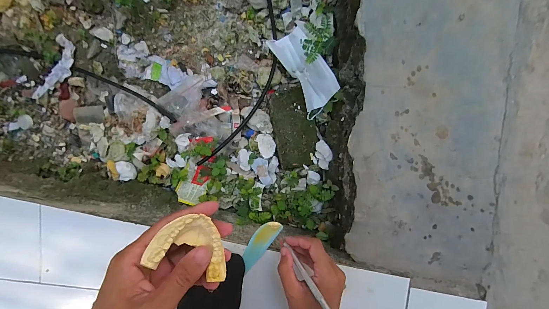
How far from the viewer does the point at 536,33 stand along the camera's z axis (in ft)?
1.407

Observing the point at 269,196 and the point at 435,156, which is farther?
the point at 269,196

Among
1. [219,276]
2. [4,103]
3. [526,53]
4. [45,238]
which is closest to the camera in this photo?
[219,276]

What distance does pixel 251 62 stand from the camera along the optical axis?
561 mm

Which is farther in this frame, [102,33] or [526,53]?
[102,33]

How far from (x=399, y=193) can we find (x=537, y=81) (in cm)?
30.6

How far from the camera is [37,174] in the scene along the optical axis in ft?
1.689

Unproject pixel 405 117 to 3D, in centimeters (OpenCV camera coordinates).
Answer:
(20.9, -5.9, 41.0)

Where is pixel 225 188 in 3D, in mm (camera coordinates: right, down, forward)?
(-103, 71, 538)

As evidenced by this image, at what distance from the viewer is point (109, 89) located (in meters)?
0.557

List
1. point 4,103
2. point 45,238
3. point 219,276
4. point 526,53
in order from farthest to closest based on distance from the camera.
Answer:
point 4,103 → point 526,53 → point 45,238 → point 219,276

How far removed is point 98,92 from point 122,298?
0.524 m

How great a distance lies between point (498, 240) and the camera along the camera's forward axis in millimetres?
421

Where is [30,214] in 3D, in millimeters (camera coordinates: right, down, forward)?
(-364, 90, 381)

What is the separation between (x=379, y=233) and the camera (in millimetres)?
415

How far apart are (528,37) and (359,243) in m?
0.444

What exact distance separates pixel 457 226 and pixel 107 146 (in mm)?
676

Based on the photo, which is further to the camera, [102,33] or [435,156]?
[102,33]

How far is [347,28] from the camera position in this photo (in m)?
0.465

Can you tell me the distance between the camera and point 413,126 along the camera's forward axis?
40.9 centimetres

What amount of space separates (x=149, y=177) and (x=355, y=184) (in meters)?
0.407

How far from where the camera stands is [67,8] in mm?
556

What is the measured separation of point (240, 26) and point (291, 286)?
1.711 feet
